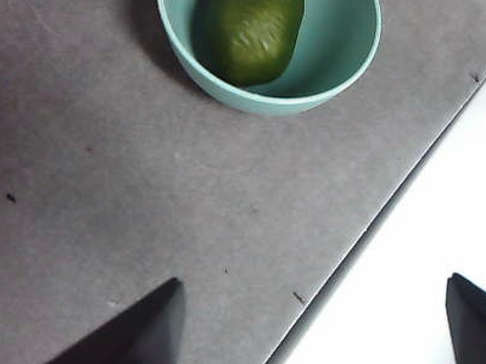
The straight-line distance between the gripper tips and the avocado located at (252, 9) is 20.9 cm.
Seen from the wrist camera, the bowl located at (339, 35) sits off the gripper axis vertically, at 2.3 cm up.
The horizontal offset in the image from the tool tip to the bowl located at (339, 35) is 1.2 cm right.
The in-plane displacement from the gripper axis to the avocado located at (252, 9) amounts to 3.6 cm left and 4.2 cm up.
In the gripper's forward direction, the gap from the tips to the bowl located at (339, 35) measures 24.0 cm.
